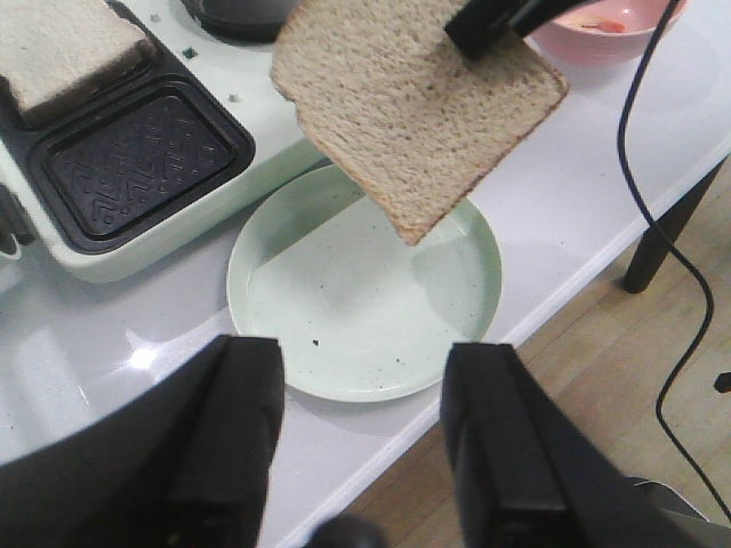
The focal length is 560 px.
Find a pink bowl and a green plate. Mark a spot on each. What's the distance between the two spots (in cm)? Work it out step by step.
Pink bowl: at (567, 39), depth ≈ 44.6 cm
Green plate: at (367, 311), depth ≈ 37.6 cm
Offset in the image plane ≈ 26.1 cm
Depth offset = 44.6 − 37.6 = 7.0 cm
Total distance = √(offset in the image plane² + depth offset²) = √(26.1² + 7.0²) = 27.0 cm
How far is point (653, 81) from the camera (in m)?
0.481
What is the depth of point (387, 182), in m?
0.280
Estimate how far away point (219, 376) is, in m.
0.098
